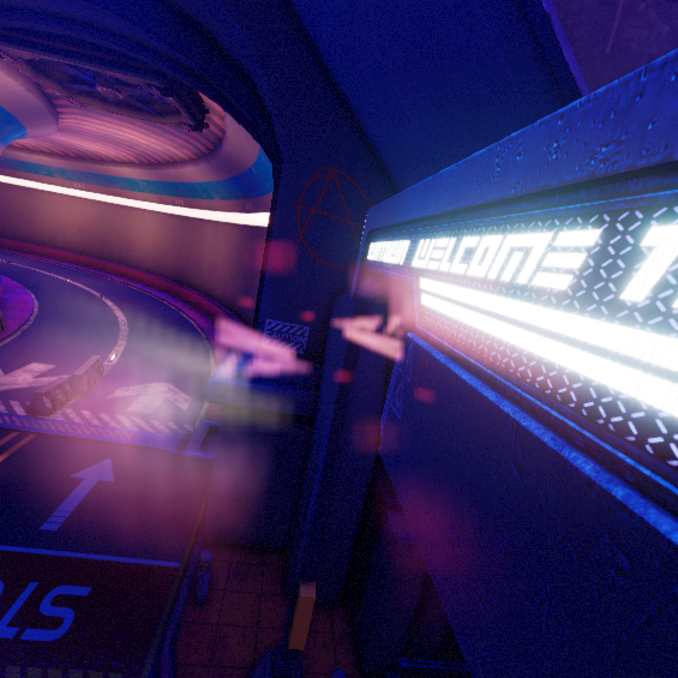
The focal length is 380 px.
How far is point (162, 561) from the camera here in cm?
794

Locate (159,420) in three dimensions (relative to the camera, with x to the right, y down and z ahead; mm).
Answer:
(-6515, 2955, 13551)

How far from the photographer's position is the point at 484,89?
11.8ft

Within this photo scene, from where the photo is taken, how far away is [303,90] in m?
6.97

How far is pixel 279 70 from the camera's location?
22.5 feet

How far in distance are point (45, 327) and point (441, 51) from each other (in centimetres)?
2448

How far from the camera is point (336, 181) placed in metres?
7.40

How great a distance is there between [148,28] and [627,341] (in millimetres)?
11556

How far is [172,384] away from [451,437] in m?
17.3

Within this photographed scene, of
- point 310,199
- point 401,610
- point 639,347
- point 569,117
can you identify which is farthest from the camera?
point 310,199

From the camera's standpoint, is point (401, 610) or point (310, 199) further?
point (310, 199)

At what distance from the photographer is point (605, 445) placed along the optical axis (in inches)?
34.6

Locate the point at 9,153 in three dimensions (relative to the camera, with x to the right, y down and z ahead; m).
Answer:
(-35.85, -20.14, 40.29)

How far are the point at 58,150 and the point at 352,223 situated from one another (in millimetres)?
45181

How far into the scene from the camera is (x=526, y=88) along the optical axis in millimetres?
3171

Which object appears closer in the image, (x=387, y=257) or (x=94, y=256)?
(x=387, y=257)

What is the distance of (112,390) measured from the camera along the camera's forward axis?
15.1m

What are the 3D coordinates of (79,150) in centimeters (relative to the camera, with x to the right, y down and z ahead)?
(-2503, -1812, 3609)

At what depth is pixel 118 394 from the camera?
14.9m

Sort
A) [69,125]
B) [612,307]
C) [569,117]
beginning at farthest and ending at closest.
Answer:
[69,125] > [569,117] > [612,307]

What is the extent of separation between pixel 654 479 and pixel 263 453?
792 centimetres

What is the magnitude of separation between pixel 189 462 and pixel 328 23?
10790 millimetres

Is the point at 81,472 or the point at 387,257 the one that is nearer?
the point at 387,257
